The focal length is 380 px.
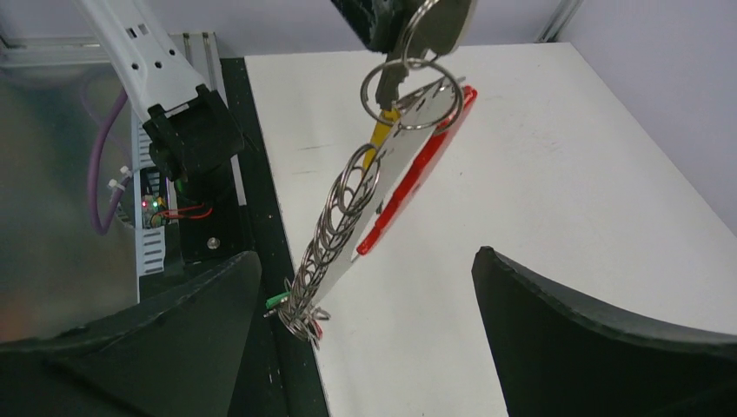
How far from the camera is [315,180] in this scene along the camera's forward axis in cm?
51.2

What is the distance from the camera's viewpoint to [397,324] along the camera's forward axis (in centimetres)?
43.2

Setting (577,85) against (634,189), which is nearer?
(634,189)

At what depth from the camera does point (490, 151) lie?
0.604 m

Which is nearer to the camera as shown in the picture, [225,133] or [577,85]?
[225,133]

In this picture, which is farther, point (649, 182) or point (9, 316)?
point (649, 182)

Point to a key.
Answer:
[434, 22]

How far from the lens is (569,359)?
7.9 centimetres

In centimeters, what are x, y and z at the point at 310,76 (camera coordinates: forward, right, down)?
(61.7, -9.7, -22.4)

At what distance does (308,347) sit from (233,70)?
17.94 inches

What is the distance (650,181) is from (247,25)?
739 millimetres

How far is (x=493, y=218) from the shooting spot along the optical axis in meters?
0.535

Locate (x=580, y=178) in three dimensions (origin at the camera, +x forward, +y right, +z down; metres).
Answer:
(0.611, 0.346, -0.054)

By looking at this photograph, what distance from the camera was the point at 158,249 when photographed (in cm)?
42.5

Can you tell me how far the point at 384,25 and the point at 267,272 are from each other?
0.394 m

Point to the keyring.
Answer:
[376, 109]

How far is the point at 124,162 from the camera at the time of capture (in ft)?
1.553

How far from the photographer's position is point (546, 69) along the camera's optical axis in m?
0.753

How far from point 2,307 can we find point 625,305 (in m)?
0.721
